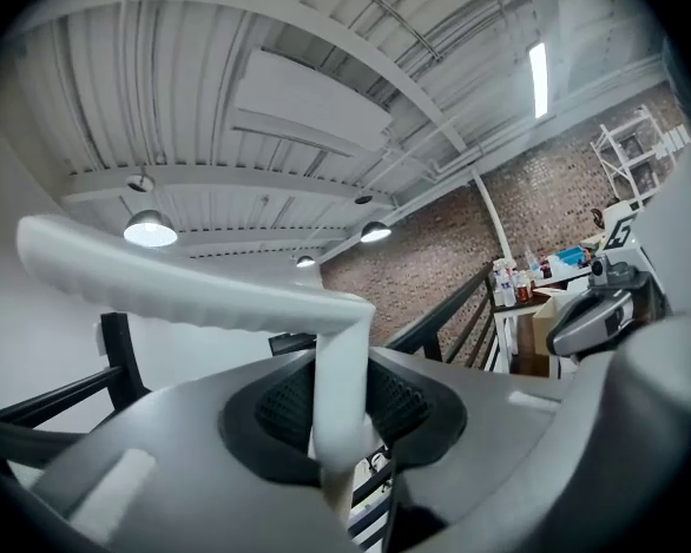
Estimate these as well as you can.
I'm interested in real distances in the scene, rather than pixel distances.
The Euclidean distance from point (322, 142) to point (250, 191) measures 1.16 meters.
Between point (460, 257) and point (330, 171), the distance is 2.83 meters.
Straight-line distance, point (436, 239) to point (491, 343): 2.64 meters.
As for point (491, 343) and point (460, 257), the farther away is point (460, 257).
